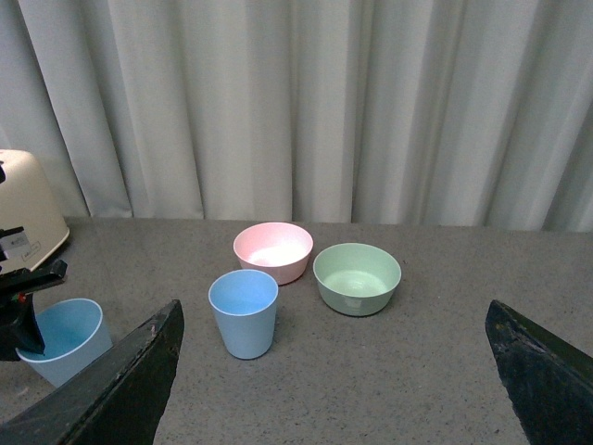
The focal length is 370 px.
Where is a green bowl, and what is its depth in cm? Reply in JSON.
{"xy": [359, 275], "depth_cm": 55.1}
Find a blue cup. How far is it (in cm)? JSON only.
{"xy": [242, 297], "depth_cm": 45.1}
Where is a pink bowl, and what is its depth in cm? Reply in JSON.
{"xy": [276, 249], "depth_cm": 60.8}
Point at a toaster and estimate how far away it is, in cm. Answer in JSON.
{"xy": [30, 208], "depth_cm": 54.3}
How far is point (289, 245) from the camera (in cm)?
60.6
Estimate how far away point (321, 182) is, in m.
0.678
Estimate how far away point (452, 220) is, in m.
0.722
